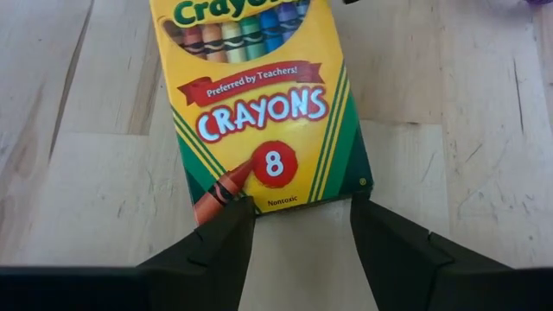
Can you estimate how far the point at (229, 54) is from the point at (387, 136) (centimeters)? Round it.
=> 7 cm
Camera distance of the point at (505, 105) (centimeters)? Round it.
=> 12 cm
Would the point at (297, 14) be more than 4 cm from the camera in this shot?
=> yes
